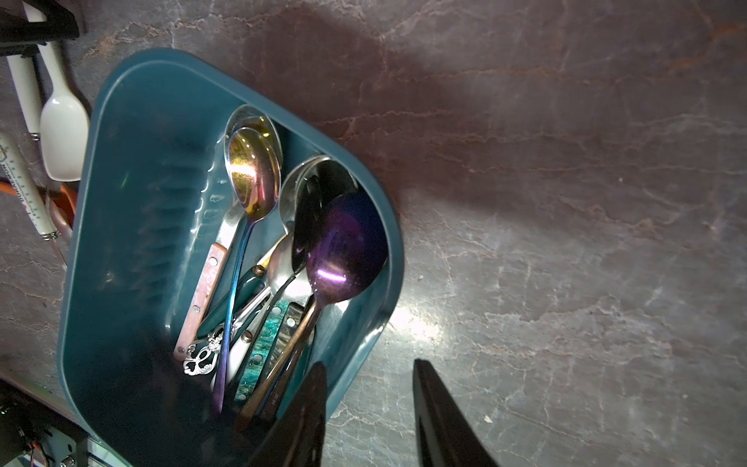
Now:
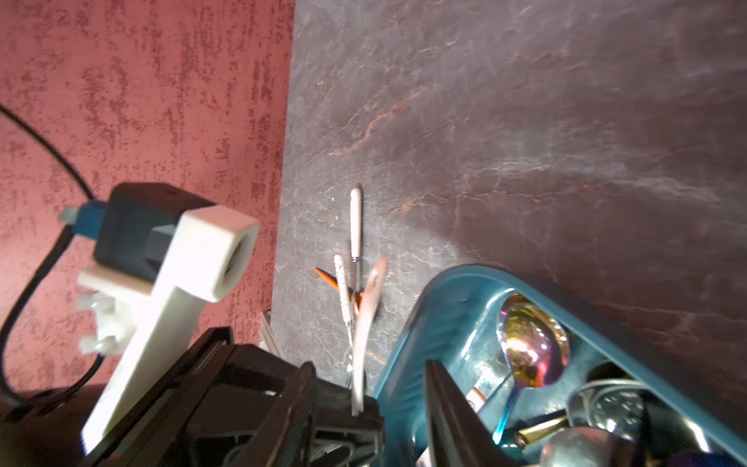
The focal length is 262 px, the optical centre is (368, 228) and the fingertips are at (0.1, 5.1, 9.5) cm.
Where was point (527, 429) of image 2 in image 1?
[263, 257]
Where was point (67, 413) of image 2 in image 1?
out of view
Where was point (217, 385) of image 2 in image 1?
out of view
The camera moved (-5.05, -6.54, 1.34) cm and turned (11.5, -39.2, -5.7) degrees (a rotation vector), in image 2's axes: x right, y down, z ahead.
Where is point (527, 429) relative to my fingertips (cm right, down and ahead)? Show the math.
Same point in image 1: (263, 257)
Lens distortion: small, but non-square pixels can throw off triangulation
Estimated depth ~ 17.2 cm
Right of the camera ~ 10.5 cm
Down from the camera ~ 12.3 cm
From the fingertips = (right, down, depth) - fingertips = (10.5, 12.3, 17.2) - (0.1, 5.1, 9.5) = (10.4, 7.2, 7.7) cm
If I closed now, would that point be between the fingertips? no
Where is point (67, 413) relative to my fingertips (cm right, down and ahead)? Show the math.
Same point in image 1: out of view, so can't triangulate
Estimated depth ~ 11.4 cm
Right of the camera ~ -13.1 cm
Down from the camera ~ 7.5 cm
From the fingertips = (right, down, depth) - fingertips = (-13.1, 7.5, 11.4) - (0.1, 5.1, 9.5) = (-13.2, 2.4, 1.9) cm
If I closed now, would that point be between the fingertips? no
